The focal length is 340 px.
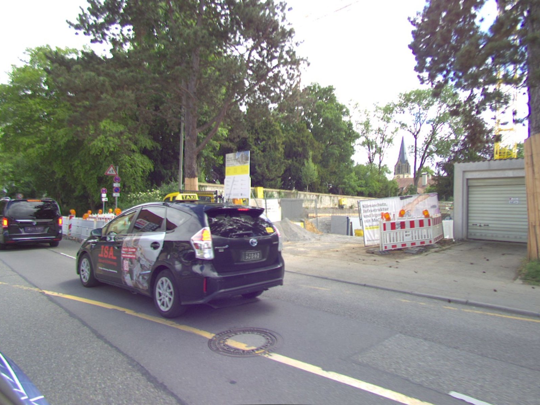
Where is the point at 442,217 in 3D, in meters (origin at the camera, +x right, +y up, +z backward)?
(6.87, -0.58, -13.19)

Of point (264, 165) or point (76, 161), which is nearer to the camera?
point (76, 161)

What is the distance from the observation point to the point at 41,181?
40577 mm

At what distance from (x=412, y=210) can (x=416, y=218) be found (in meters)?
0.41

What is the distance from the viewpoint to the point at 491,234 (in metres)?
12.8

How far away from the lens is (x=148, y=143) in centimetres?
2922

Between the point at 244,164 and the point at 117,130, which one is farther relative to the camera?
the point at 117,130

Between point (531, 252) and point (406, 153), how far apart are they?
69.4 meters

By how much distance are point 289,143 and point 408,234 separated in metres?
36.6

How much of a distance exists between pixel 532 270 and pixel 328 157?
1861 inches

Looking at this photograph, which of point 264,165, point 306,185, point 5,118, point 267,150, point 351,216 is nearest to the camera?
point 5,118

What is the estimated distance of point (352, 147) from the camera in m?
55.9

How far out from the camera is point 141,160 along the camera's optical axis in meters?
28.0

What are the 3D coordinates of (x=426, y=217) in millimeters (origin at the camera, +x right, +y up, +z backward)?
(5478, -507, -11670)

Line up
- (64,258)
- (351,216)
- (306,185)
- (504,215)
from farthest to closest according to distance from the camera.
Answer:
1. (306,185)
2. (351,216)
3. (504,215)
4. (64,258)

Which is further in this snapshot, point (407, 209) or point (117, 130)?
point (117, 130)

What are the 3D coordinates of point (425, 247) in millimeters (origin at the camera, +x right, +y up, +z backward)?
(5515, -1536, -11845)

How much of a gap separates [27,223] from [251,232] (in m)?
11.4

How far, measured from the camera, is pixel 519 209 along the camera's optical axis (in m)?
12.2

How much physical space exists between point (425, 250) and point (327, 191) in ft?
121

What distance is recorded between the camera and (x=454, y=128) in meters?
73.6

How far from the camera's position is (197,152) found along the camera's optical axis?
19.9 meters

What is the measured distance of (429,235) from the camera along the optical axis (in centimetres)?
1172
